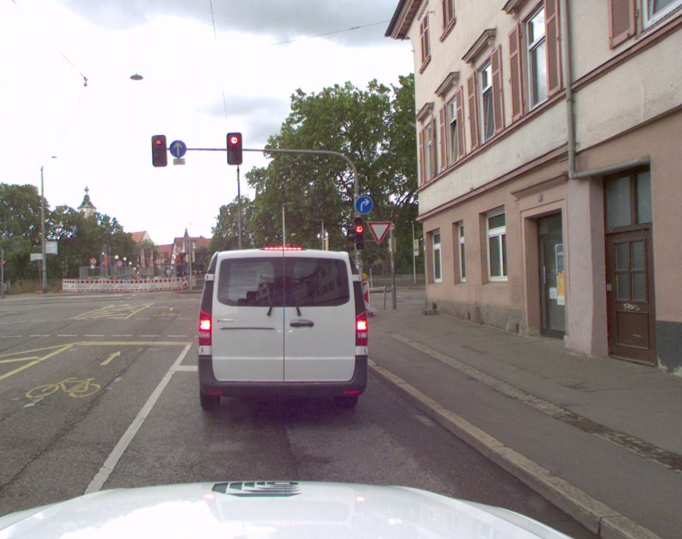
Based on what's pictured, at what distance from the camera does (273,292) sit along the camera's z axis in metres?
5.48

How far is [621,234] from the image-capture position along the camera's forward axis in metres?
9.65

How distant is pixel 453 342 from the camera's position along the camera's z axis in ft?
38.3

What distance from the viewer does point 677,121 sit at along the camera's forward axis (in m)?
8.16

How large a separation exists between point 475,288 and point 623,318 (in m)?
5.79

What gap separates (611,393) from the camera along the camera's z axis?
280 inches

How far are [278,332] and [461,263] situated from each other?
40.0ft

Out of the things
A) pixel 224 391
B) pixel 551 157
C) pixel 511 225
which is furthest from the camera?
pixel 511 225

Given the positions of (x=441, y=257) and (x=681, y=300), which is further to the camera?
(x=441, y=257)

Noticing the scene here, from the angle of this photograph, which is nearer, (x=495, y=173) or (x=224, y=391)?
(x=224, y=391)

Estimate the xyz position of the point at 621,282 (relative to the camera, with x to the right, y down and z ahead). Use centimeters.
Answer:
(449, 23, 975)

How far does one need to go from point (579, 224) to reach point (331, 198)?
107 feet

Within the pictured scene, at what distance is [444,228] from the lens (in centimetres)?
1773

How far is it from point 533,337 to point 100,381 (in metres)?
8.93

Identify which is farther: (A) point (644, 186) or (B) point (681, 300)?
(A) point (644, 186)

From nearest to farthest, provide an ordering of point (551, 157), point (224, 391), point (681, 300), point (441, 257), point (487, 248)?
point (224, 391) → point (681, 300) → point (551, 157) → point (487, 248) → point (441, 257)

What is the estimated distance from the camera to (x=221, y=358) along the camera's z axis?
5.42 metres

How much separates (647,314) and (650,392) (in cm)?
228

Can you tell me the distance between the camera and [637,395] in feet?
23.0

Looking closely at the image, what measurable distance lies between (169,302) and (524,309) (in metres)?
19.0

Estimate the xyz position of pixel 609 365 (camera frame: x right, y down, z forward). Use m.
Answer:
(3.97, 1.47, 8.97)

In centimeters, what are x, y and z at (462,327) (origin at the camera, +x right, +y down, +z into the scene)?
(292, 147, 1427)

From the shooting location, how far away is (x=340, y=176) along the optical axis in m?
45.9
